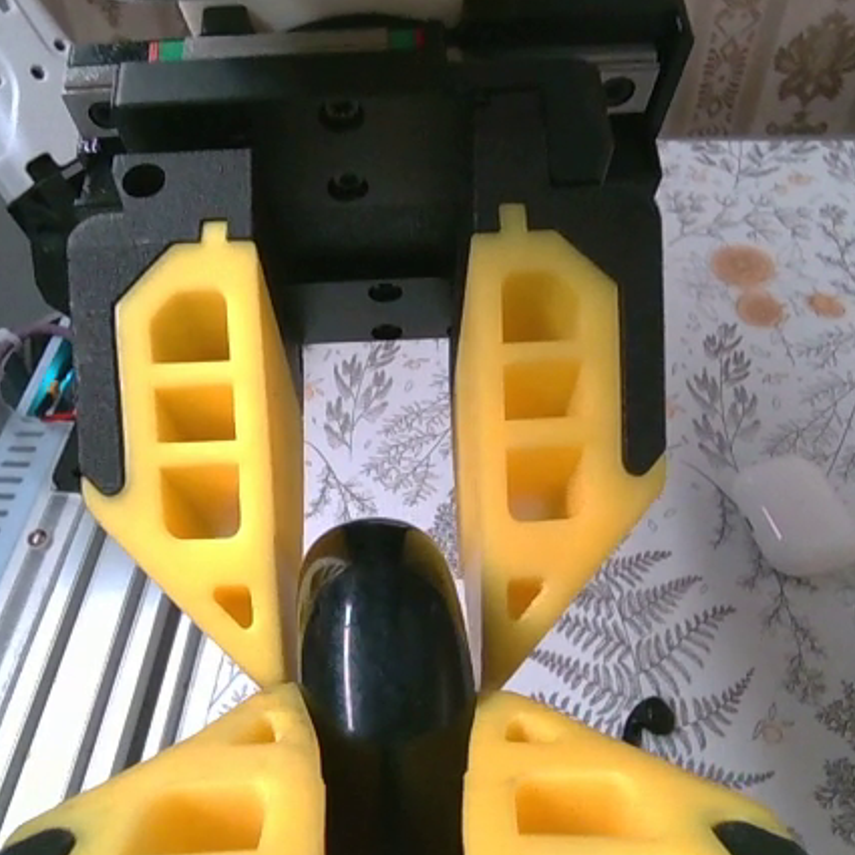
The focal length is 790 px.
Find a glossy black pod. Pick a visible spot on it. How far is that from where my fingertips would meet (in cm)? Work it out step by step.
Where the fingertips would meet: at (392, 737), depth: about 9.3 cm
Glossy black pod: at (387, 680), depth: about 8.2 cm
Ahead = object depth - fingertip depth = 8.2 - 9.3 = -1.1 cm
Right of the fingertips: about -0.1 cm
Down from the fingertips: about -1.0 cm
Distance = sqrt(ahead^2 + right^2 + down^2) = sqrt((-1.1)^2 + (-0.1)^2 + (-1.0)^2) = 1.5 cm
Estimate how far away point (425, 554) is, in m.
0.10
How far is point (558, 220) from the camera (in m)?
0.11
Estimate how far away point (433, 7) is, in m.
0.12
